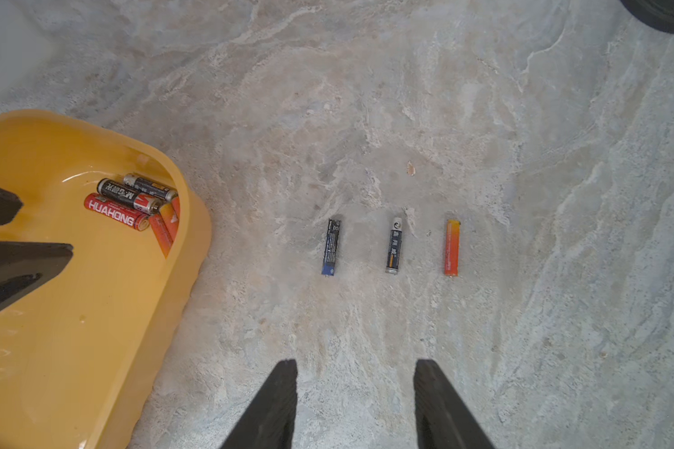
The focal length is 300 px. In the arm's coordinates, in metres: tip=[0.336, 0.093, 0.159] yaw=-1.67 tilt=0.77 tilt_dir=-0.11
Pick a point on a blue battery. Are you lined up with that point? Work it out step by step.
Blue battery: at (330, 254)
Going straight down, the gripper lands at: (354, 330)
Offset right in the picture ≈ -0.020 m
Offset up in the picture ≈ 0.053 m
Picture right, in the arm's axes = (cos(yaw), sin(yaw)) = (cos(-1.67), sin(-1.67)) = (-0.099, -0.995)
Picture up, in the arm's axes = (-sin(yaw), cos(yaw)) = (0.995, -0.099)
Move = offset right × picture right + offset up × picture up = -0.020 × (-0.099, -0.995) + 0.053 × (0.995, -0.099) = (0.055, 0.015) m
Goal = tip + move = (0.336, 0.093) + (0.055, 0.015) = (0.391, 0.108) m
Length of the move = √(0.055² + 0.015²) = 0.057 m
Lined up (within 0.02 m)? 0.057 ≥ 0.02, so no
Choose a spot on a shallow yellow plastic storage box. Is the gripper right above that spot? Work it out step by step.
Shallow yellow plastic storage box: at (45, 381)
Going straight down, the gripper lands at: (354, 330)
Offset right in the picture ≈ -0.230 m
Offset up in the picture ≈ -0.035 m
Picture right, in the arm's axes = (cos(yaw), sin(yaw)) = (cos(-1.67), sin(-1.67)) = (-0.099, -0.995)
Picture up, in the arm's axes = (-sin(yaw), cos(yaw)) = (0.995, -0.099)
Move = offset right × picture right + offset up × picture up = -0.230 × (-0.099, -0.995) + (-0.035) × (0.995, -0.099) = (-0.012, 0.232) m
Goal = tip + move = (0.336, 0.093) + (-0.012, 0.232) = (0.324, 0.325) m
Length of the move = √((-0.012)² + 0.232²) = 0.232 m
Lined up (within 0.02 m)? 0.232 ≥ 0.02, so no
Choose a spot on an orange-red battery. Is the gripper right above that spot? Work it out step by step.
Orange-red battery: at (453, 226)
Going straight down, the gripper lands at: (354, 330)
Offset right in the picture ≈ 0.081 m
Offset up in the picture ≈ 0.076 m
Picture right, in the arm's axes = (cos(yaw), sin(yaw)) = (cos(-1.67), sin(-1.67)) = (-0.099, -0.995)
Picture up, in the arm's axes = (-sin(yaw), cos(yaw)) = (0.995, -0.099)
Move = offset right × picture right + offset up × picture up = 0.081 × (-0.099, -0.995) + 0.076 × (0.995, -0.099) = (0.068, -0.088) m
Goal = tip + move = (0.336, 0.093) + (0.068, -0.088) = (0.404, 0.005) m
Length of the move = √(0.068² + (-0.088)²) = 0.111 m
Lined up (within 0.02 m)? 0.111 ≥ 0.02, so no
